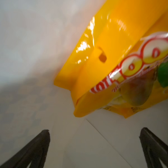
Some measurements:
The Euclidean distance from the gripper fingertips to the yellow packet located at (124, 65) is 7 cm.
